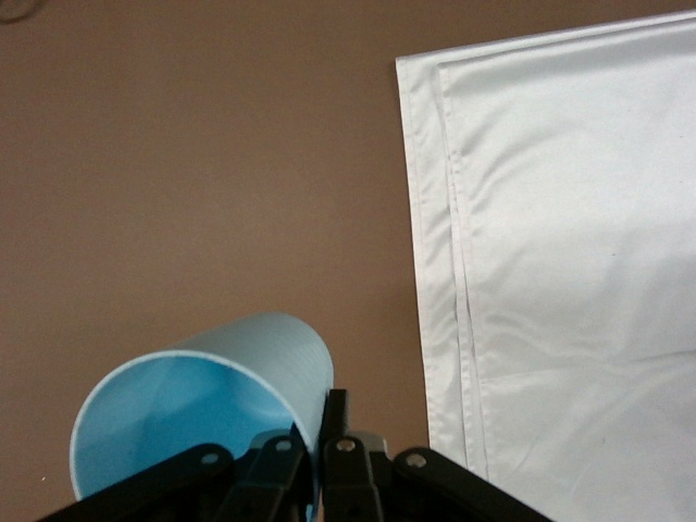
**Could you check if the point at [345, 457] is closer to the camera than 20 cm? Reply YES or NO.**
YES

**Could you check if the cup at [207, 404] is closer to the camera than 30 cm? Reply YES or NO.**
YES

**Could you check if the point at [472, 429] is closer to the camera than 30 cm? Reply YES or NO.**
NO

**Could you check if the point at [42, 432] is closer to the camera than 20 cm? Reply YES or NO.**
NO

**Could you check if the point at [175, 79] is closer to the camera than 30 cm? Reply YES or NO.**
NO

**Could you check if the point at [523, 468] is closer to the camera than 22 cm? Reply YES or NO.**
NO

